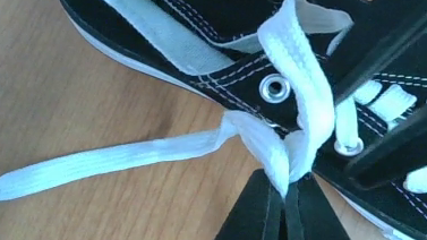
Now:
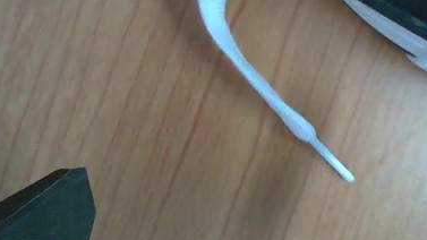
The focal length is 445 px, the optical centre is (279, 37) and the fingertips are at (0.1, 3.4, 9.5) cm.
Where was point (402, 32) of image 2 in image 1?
[373, 217]
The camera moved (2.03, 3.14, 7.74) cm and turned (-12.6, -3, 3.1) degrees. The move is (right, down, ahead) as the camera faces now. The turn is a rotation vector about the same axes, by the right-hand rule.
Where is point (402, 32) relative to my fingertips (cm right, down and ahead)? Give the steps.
In image 1: (373, 217)
Lens distortion: small
With the camera's turn undone = (373, 217) rotated by (12.6, 3, -3.1) degrees = (398, 107)
Disparity in y = 107 − 32 = 75 px
Pixels from centre = 107 − 37 = 70 px
Depth = (focal length × move down − pixels from centre × move ahead) / disparity = (445 × 3.14 − 70 × 7.74) / 75 = (1397.3 − 541.8) / 75 = 855.5 / 75 = 11.4 cm
Right of the camera = (x − centre x) × depth / focal length = (402 − 279) × 11.4 / 445 = 3.2 cm
Down from the camera = (y − centre y) × depth / focal length = (32 − 37) × 11.4 / 445 = -0.1 cm
From the fingertips = (right, down, depth) − fingertips = (3.2, -0.1, 11.4) − (0.1, 3.4, 9.5) = (3.1, -3.5, 1.9) cm
Between the fingers? no
